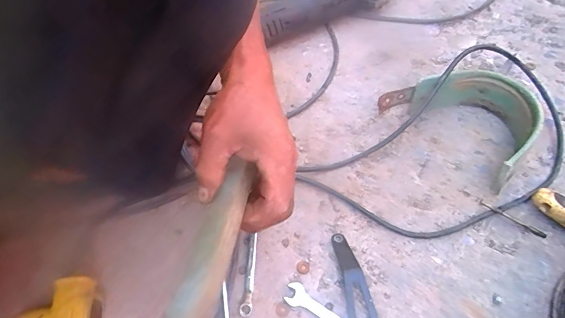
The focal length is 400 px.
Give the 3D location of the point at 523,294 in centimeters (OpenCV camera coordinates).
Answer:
(26.7, 15.1, 44.5)

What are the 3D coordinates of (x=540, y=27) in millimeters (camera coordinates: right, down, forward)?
(423, -215, 658)

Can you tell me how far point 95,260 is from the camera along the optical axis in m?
0.480

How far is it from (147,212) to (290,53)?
328 mm

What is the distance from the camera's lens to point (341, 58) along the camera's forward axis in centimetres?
62.4

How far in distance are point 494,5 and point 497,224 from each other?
41.3 centimetres

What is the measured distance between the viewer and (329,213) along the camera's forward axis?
1.648 feet

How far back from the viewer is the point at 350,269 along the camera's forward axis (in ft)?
1.470

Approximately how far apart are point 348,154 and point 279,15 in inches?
9.48

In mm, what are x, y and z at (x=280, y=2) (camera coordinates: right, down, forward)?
(-2, -238, 614)

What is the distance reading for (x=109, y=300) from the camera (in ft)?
1.484

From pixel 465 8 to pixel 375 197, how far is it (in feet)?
1.307

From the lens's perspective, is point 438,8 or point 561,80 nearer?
point 561,80

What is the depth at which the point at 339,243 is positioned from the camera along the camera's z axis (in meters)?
0.476

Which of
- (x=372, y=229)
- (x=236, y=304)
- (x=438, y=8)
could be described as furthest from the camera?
(x=438, y=8)

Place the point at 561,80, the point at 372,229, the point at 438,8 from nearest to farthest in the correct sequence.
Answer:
the point at 372,229 → the point at 561,80 → the point at 438,8

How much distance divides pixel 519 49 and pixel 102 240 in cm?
67.7

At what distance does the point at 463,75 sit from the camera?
1.746 feet

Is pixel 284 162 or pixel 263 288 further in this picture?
pixel 263 288

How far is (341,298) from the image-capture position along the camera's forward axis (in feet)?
1.474

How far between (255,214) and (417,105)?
13.60 inches

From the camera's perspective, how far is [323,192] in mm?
518
